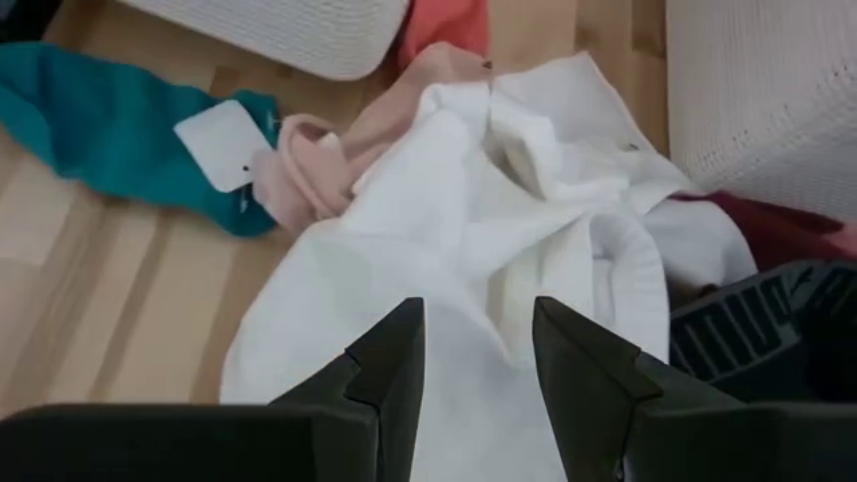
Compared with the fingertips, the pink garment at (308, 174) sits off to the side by 6.8 centimeters to the left.
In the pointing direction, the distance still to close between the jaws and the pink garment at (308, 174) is 10.0 centimeters.
